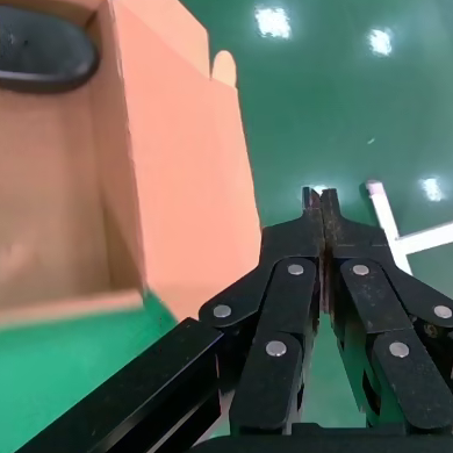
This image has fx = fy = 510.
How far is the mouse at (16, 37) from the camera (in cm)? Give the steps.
Physical span ≈ 6.1 cm
Opposite edges: (6, 87), (23, 8)
Span in pixels = √((23 - 6)² + (87 - 8)²) = 81 px
Distance = focal length · physical span / span in pixels = 510 · 6.1 / 81 = 38.4 cm
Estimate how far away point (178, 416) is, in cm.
8.5
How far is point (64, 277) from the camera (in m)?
0.36
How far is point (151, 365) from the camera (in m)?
0.09
